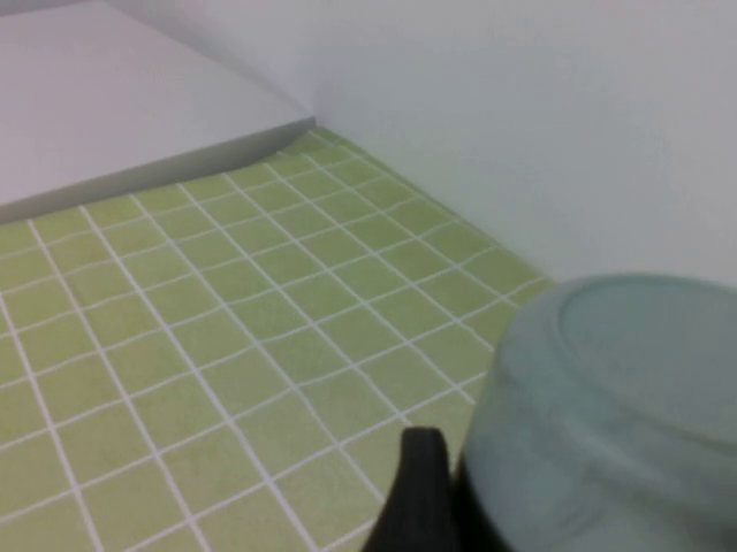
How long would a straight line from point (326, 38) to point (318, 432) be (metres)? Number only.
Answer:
0.422
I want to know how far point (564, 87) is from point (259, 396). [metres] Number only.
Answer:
0.286
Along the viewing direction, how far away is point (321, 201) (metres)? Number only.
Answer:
0.629
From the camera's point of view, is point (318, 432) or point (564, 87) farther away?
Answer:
point (564, 87)
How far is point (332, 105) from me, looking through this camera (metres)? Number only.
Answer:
0.715
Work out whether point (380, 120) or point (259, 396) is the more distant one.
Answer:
point (380, 120)
